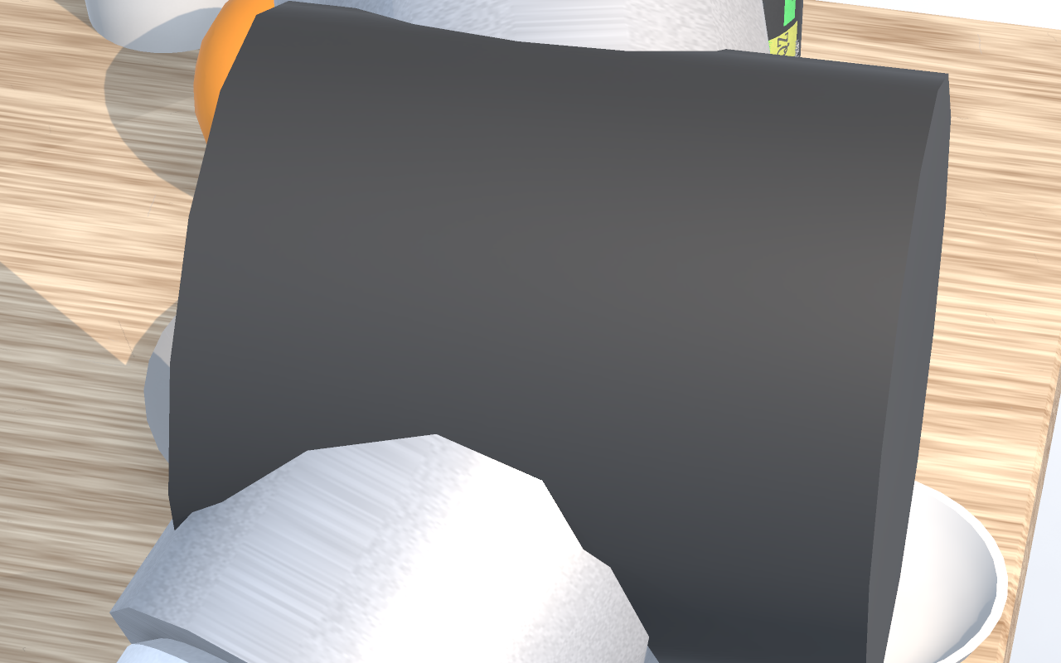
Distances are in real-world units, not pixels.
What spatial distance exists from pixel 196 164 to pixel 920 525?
0.296 m

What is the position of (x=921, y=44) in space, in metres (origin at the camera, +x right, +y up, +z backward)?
(0.133, 0.098, -1.364)

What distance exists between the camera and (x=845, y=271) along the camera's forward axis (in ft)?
1.771

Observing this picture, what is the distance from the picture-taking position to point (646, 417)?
1.776ft

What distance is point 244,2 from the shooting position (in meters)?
1.253

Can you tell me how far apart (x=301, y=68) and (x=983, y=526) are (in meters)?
0.591

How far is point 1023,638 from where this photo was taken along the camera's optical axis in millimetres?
1838

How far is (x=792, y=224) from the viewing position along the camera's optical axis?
0.544 meters

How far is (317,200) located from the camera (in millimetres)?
552

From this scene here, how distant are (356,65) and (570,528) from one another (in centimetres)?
7.3

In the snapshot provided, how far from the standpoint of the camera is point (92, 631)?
1.125m

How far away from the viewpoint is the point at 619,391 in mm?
542

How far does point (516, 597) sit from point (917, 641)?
1.910 ft

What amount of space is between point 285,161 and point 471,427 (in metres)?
0.045

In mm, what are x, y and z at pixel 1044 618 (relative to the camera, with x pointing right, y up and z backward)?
(234, -131, -1828)

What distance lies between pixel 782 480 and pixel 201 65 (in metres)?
0.736

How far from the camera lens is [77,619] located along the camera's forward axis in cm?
112.9

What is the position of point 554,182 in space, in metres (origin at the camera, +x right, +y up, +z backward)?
(0.003, 0.020, -0.550)

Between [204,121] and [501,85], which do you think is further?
[204,121]

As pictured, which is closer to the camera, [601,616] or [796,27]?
[601,616]
